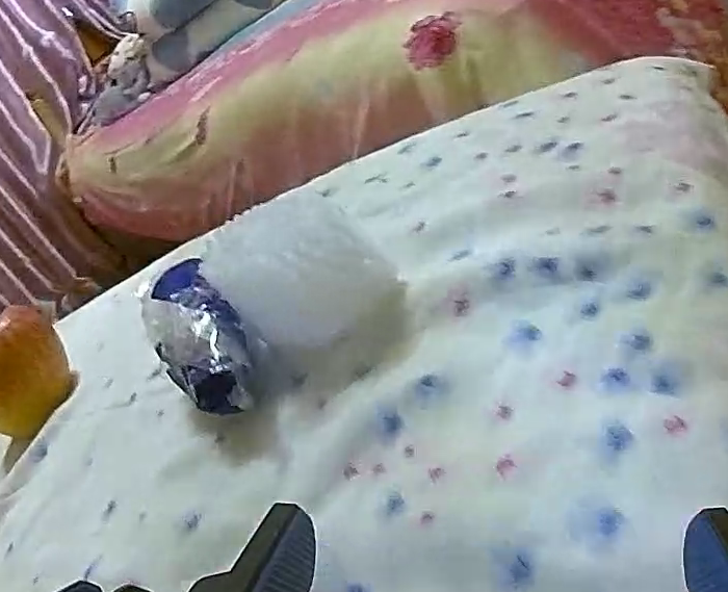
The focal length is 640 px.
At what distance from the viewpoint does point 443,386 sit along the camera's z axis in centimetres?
19.9

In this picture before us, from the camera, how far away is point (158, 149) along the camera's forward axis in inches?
45.90

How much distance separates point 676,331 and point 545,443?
0.048 meters

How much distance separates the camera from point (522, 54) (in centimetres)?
52.6

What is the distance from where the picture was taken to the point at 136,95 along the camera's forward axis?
1607 mm

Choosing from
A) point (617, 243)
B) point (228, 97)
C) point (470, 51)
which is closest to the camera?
point (617, 243)

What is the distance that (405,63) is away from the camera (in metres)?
0.597

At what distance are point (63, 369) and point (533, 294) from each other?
1.110 feet

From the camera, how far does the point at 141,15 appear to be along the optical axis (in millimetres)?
1398

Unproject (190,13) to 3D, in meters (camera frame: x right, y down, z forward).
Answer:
(-0.458, -0.702, 1.460)

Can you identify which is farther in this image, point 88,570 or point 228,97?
point 228,97

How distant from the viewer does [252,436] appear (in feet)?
0.796

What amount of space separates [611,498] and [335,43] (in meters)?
0.677

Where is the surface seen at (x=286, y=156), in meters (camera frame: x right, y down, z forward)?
(-0.105, -0.181, 0.822)

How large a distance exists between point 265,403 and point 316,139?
0.554 m

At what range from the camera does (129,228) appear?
149.9 centimetres

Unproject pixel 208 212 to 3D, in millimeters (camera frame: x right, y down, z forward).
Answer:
(-272, -144, 1084)

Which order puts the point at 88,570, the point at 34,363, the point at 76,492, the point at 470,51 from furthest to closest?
the point at 470,51 > the point at 34,363 > the point at 76,492 > the point at 88,570

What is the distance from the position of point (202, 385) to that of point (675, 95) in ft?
0.780

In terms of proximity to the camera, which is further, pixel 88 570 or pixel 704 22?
pixel 704 22

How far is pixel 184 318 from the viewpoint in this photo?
266mm

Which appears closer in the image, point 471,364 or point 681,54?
point 471,364

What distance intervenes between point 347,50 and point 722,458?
650 millimetres
